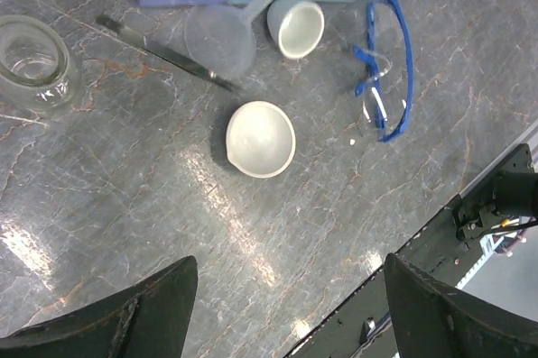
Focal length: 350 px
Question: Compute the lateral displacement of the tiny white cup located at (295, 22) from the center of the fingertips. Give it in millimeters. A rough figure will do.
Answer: That's 4 mm to the right.

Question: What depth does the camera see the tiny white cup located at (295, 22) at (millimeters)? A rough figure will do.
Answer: Close to 292 mm.

